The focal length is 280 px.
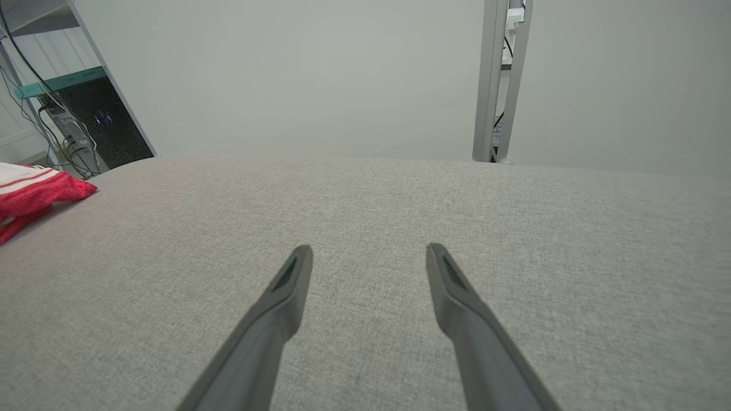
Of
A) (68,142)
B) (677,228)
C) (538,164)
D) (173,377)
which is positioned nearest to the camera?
(173,377)

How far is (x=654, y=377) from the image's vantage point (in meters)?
0.109

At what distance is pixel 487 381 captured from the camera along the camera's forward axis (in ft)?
0.200

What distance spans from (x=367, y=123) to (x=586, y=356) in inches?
22.15

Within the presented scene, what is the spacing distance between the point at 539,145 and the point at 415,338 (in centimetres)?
53.0

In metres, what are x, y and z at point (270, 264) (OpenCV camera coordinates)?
(-0.064, 0.025, 0.190)

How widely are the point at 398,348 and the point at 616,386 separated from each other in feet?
0.295

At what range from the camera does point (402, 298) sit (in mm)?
155

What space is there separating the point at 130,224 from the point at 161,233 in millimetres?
58

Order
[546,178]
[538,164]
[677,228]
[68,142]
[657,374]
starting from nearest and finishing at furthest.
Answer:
1. [657,374]
2. [677,228]
3. [546,178]
4. [538,164]
5. [68,142]

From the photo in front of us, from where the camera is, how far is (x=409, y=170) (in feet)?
0.974

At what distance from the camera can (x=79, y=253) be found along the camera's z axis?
9.50 inches

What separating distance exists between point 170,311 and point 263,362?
141 millimetres

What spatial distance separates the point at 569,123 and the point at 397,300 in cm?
51.6

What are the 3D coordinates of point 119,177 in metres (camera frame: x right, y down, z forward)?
(-0.374, -0.077, 0.417)

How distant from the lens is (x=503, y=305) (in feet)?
0.474

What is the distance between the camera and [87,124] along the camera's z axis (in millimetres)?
1186

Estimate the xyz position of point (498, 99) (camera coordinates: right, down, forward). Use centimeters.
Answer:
(24.3, -23.4, 50.5)

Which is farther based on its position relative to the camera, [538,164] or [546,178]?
[538,164]

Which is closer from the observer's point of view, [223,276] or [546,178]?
[223,276]

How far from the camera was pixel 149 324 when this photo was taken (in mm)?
163

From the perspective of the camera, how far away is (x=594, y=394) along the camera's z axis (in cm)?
10.8

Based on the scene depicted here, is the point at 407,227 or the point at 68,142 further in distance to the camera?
the point at 68,142
